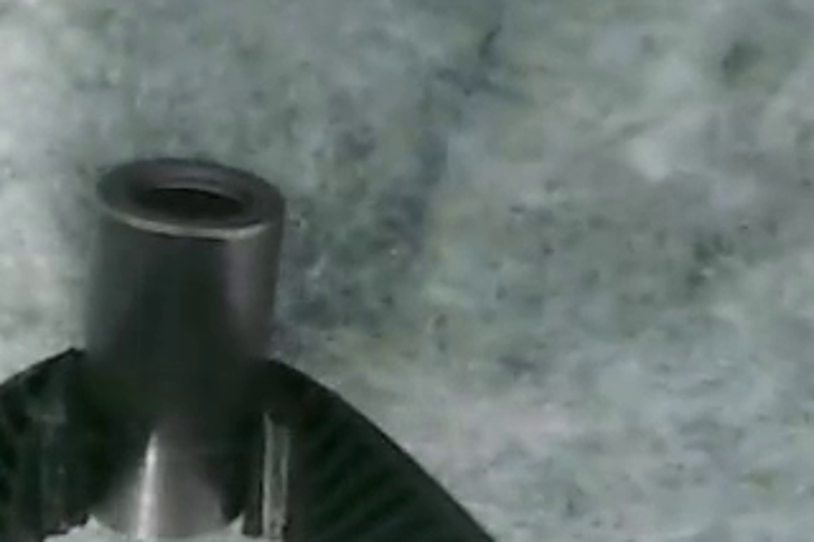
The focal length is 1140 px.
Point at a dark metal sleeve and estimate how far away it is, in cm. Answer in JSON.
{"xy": [186, 248], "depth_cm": 10.3}
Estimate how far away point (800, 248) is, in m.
0.118
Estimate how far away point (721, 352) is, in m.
0.123
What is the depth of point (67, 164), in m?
0.120
